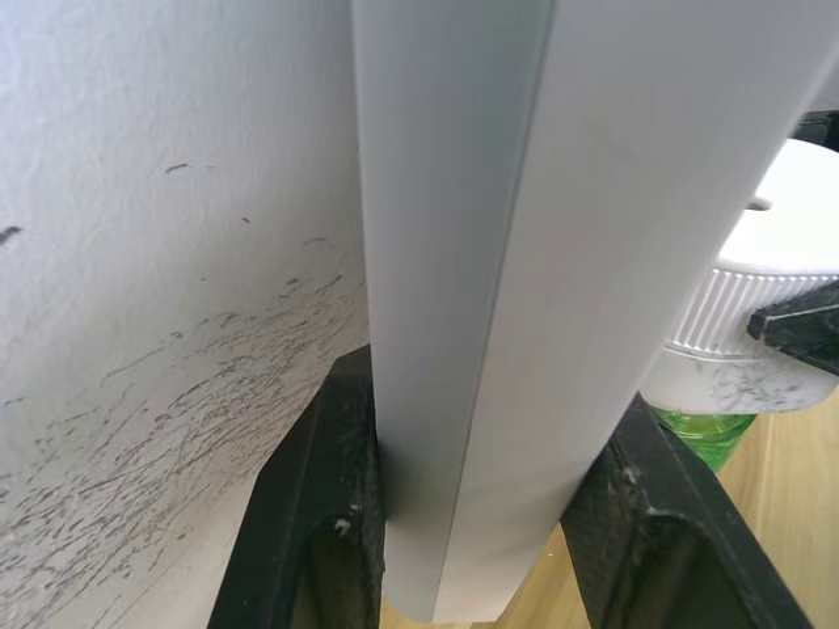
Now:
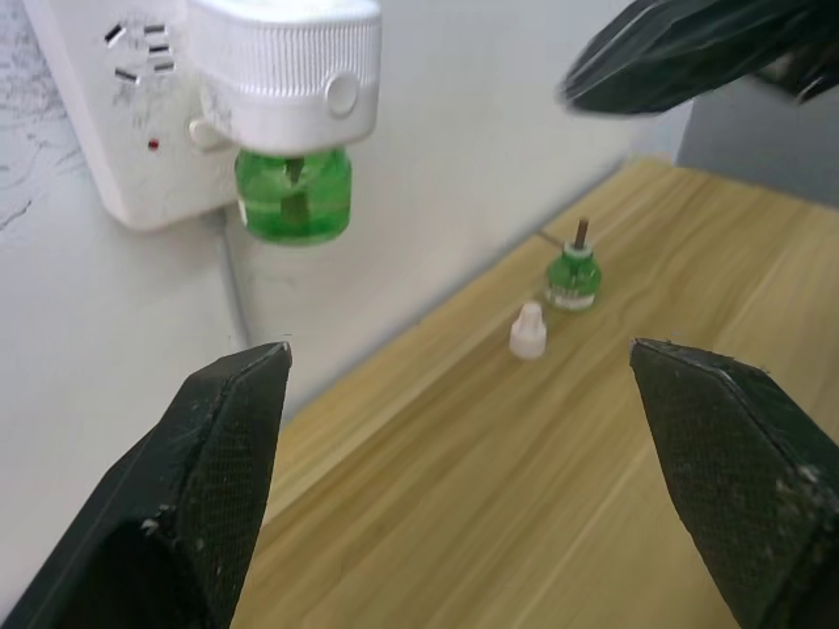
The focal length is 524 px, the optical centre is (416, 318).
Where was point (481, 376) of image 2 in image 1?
hidden
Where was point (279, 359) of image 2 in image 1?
on the gripper
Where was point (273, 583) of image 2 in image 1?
out of view
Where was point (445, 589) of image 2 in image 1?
out of view
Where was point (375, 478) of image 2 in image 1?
out of view
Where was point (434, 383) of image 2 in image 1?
hidden
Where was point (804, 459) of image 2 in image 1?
on the gripper
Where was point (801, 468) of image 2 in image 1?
on the gripper
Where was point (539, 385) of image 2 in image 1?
hidden
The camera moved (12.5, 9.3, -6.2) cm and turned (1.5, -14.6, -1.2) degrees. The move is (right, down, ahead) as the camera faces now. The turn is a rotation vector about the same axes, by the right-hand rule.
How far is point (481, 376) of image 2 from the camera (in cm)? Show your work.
Match in image 1: hidden, so can't triangulate
Depth by eye: about 39.3 cm
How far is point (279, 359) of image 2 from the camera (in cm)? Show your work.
Match in image 1: it moves with the camera, so can't triangulate
Depth by eye: about 9.3 cm
